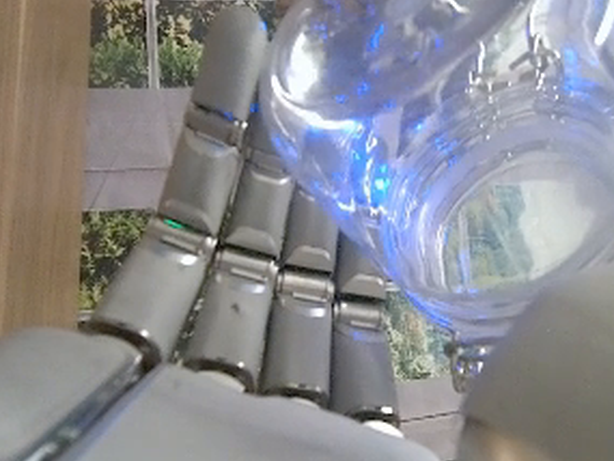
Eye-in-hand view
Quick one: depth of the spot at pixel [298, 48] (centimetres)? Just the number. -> 11.9
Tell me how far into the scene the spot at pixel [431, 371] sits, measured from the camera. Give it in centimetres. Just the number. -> 59.3
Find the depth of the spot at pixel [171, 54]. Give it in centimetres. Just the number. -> 68.3
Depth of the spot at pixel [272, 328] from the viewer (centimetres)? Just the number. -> 11.2
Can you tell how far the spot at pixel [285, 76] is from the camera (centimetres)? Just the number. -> 11.9
